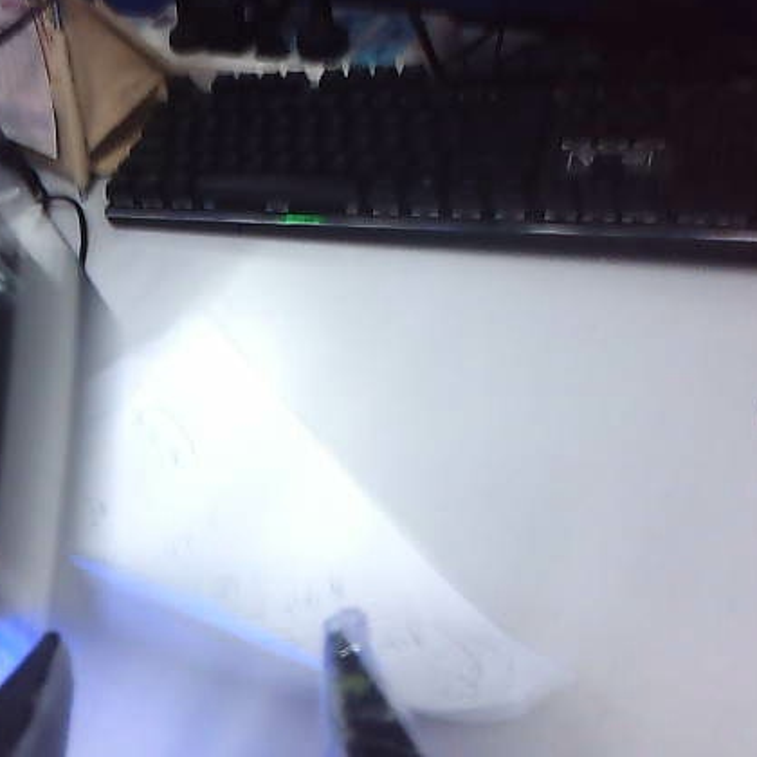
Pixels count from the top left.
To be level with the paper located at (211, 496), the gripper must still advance 23.4 cm.
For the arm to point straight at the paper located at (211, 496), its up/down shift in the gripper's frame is 20.0 cm down.
